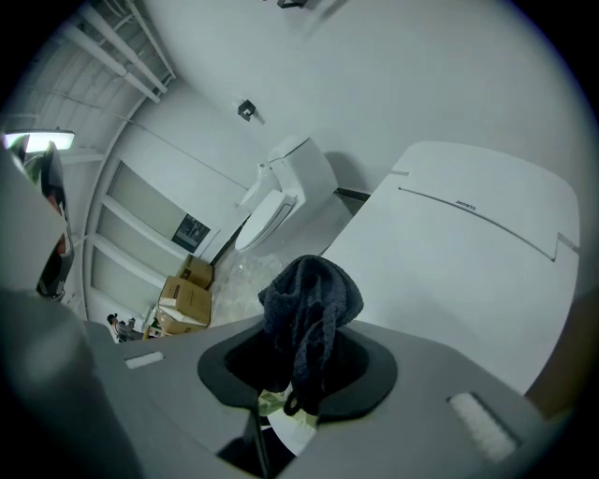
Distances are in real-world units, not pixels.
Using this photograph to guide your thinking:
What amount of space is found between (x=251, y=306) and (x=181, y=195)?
7.133ft

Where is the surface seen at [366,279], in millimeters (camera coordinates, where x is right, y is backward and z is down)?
(108, -213, 58)

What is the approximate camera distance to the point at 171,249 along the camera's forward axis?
2.170 metres

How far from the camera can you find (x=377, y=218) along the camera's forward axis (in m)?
0.255

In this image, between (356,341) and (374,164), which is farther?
(374,164)

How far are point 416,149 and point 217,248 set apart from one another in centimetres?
295.2

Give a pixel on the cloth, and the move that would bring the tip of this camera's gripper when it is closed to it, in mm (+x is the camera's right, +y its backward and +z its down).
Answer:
(309, 298), offset (13, 21, -18)

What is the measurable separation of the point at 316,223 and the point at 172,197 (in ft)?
8.250

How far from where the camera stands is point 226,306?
4.616 ft

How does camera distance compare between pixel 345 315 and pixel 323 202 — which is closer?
pixel 345 315

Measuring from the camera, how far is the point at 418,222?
0.635ft

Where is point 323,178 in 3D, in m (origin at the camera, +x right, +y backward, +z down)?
(0.121, -0.683, -0.337)

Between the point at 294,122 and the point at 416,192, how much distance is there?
946 millimetres

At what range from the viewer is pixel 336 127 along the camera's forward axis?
582 mm

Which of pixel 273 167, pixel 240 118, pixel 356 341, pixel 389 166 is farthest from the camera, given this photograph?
pixel 240 118

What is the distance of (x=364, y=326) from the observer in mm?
78

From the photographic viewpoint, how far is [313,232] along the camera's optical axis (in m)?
0.897

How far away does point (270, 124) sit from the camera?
1.013 m
